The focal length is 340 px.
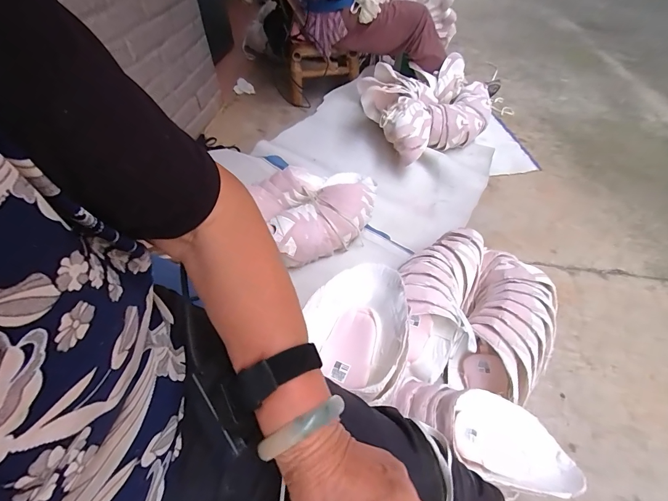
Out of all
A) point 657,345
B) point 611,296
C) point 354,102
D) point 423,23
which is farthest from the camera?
point 354,102

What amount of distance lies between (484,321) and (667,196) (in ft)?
3.44

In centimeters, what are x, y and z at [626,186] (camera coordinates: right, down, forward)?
(102.1, -22.5, 113.7)

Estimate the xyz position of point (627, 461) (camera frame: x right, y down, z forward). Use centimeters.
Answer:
(55.0, 39.1, 64.1)

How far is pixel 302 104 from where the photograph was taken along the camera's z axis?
142.0 cm

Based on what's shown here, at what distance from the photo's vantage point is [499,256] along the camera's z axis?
80.4cm

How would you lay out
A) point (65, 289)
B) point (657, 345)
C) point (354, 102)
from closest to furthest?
point (65, 289) < point (657, 345) < point (354, 102)

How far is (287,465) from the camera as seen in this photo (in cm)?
23.6

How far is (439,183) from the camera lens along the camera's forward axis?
1110mm

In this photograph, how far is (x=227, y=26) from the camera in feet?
5.46

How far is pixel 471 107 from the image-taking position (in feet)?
3.82

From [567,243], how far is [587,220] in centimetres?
15.6

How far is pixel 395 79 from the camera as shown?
1190 mm

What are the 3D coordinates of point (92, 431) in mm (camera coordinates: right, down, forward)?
(-137, 102, 212)

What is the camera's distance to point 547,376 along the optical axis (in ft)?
2.39

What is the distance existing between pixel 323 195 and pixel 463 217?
432mm

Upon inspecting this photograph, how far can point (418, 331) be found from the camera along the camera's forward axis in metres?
0.71

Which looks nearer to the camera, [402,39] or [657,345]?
[657,345]

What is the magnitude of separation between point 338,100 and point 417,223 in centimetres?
71.7

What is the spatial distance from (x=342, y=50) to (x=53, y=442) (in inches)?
53.29

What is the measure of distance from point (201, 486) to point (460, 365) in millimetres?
542

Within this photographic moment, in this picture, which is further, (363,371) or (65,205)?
(363,371)

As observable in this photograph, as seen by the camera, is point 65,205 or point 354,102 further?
point 354,102
